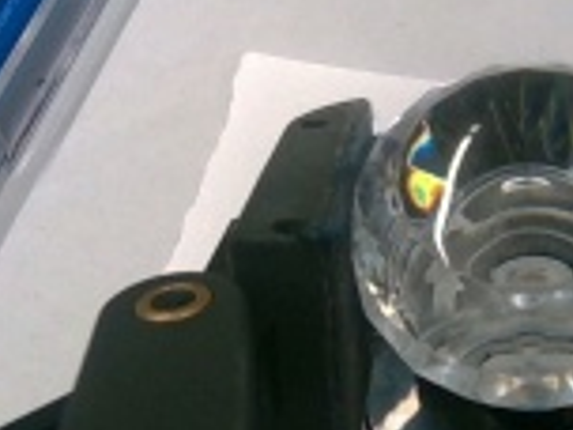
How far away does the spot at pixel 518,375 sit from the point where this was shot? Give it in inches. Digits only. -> 3.1
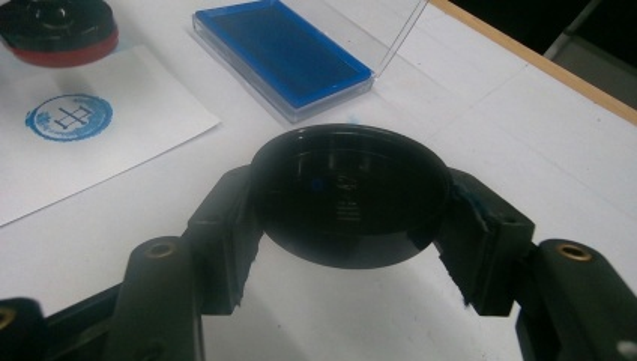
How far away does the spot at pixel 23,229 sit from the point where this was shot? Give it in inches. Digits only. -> 6.0
